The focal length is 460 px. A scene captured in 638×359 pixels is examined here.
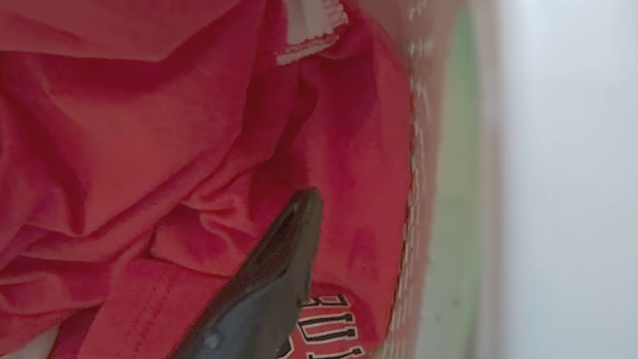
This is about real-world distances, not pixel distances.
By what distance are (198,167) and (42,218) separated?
0.05 metres

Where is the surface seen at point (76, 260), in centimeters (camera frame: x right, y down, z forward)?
(-7.7, 2.5, 16.8)

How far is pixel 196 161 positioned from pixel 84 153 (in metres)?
0.03

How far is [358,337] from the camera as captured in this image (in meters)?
0.17

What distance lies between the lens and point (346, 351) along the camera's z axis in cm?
16.7

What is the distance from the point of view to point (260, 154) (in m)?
0.15

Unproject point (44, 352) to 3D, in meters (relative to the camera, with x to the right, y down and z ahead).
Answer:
(-0.095, 0.060, 0.186)

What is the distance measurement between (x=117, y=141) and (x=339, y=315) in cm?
9.0

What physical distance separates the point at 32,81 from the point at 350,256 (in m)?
0.11

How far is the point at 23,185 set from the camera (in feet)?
0.48

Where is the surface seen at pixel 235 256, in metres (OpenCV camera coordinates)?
(-0.026, 0.025, 0.162)

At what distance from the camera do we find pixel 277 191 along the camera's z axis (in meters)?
0.16

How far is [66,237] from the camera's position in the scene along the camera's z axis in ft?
0.54

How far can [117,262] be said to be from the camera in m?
0.17

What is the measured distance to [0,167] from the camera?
0.474 feet

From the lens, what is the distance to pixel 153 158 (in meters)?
0.14

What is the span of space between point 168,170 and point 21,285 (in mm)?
68
